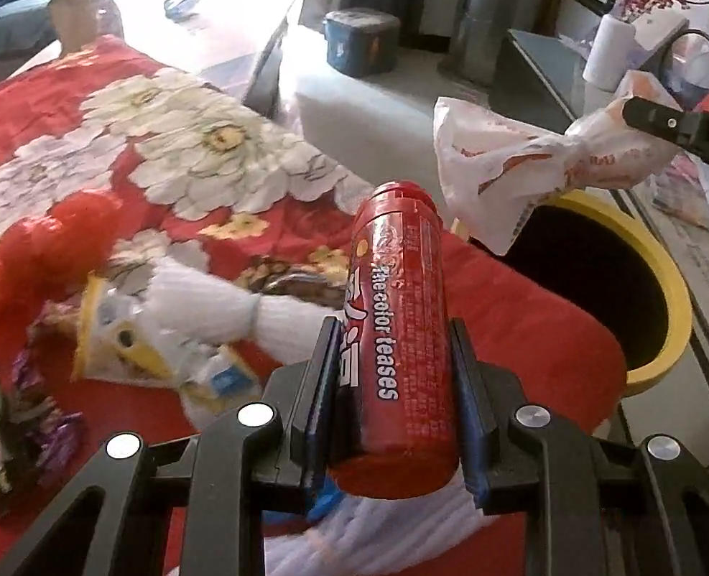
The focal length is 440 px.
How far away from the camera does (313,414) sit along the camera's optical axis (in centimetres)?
8.2

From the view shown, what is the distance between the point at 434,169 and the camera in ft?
4.484

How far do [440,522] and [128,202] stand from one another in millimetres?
304

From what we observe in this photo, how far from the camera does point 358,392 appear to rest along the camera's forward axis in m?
0.092

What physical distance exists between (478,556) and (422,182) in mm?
1237

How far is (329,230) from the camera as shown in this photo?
1.029 feet

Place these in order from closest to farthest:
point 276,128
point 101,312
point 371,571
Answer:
1. point 371,571
2. point 101,312
3. point 276,128

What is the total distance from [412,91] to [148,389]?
177.0 cm

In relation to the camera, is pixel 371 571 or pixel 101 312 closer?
pixel 371 571

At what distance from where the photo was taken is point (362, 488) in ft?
0.300

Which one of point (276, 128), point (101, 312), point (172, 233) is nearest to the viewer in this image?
point (101, 312)

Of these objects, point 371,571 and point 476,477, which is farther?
point 371,571

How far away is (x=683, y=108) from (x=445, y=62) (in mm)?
1268

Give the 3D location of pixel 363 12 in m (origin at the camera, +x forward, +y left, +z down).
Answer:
(1.712, -0.018, -1.232)

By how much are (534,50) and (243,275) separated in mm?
1196

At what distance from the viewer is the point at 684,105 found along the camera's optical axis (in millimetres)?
816

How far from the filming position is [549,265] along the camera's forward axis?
529 millimetres

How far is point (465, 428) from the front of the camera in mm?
82

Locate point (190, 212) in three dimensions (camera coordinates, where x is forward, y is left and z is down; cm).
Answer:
(31.4, 12.4, -5.4)

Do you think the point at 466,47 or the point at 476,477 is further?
the point at 466,47

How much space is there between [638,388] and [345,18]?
187.3 centimetres

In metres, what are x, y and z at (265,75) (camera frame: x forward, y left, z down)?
(1.016, 0.238, -0.533)

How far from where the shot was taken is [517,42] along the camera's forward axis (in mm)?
1118
